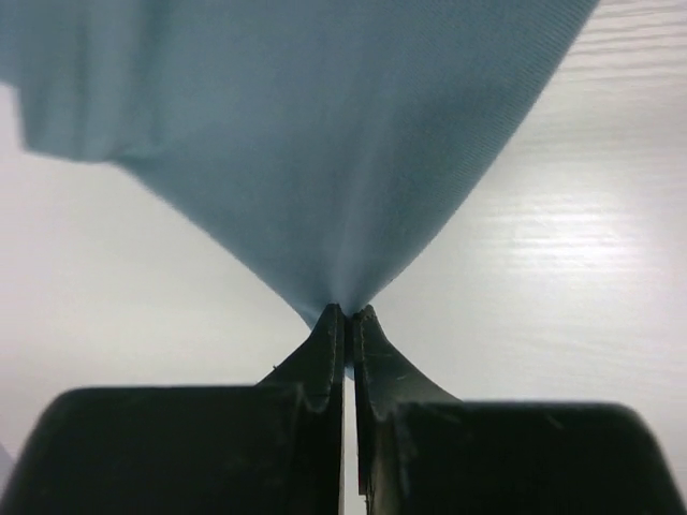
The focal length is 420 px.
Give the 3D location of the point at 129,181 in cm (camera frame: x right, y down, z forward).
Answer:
(-11.8, -4.1, 22.3)

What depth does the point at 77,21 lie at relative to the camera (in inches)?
7.01

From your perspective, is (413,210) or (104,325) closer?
(413,210)

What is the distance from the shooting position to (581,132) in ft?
0.500

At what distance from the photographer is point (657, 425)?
0.678 ft

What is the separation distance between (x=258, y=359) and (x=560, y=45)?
0.224m

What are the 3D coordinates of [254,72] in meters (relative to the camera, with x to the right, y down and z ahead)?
(-0.038, -0.075, 0.168)

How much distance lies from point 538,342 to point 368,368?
0.146 m

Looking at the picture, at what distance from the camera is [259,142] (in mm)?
185

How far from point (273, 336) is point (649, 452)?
0.231 metres

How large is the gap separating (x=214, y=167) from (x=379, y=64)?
0.094m

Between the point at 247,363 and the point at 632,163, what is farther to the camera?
the point at 247,363

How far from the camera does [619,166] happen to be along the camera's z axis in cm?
15.5

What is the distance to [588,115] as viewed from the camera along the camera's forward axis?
0.149 m

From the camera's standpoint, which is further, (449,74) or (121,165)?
(121,165)

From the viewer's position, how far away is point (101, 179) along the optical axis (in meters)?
0.228

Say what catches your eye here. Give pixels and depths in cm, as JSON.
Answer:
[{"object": "cloth", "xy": [321, 128], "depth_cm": 17.3}]

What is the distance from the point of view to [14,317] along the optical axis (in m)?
0.321
